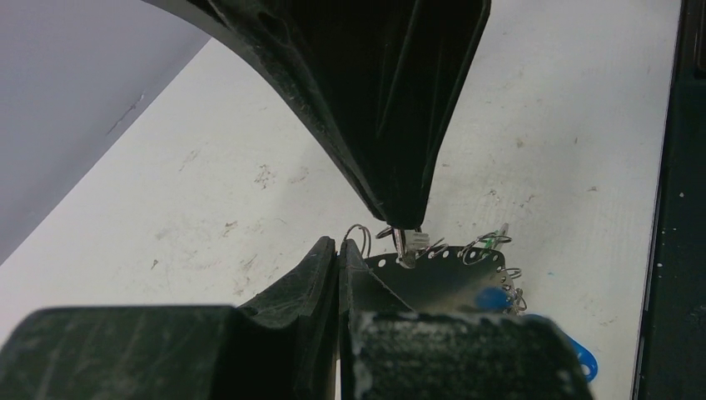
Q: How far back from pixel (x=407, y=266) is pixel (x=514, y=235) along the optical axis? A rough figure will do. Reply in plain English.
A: Pixel (x=514, y=235) is more remote from the camera than pixel (x=407, y=266) by 101 mm.
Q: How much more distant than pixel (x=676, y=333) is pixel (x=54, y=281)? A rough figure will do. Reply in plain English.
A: The distance from the camera to pixel (x=54, y=281) exceeds that to pixel (x=676, y=333) by 237 mm.
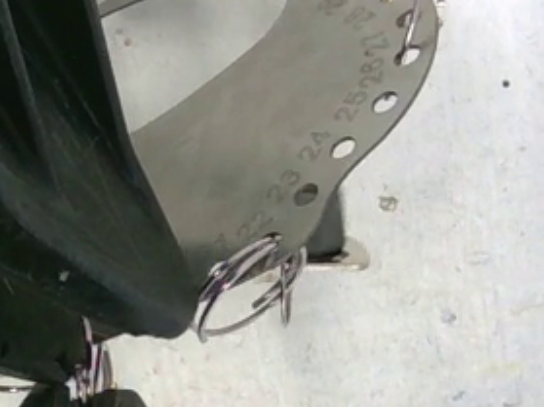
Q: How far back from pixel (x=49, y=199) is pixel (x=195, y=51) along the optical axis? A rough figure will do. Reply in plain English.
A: Pixel (x=195, y=51) is more remote from the camera than pixel (x=49, y=199) by 145 mm.
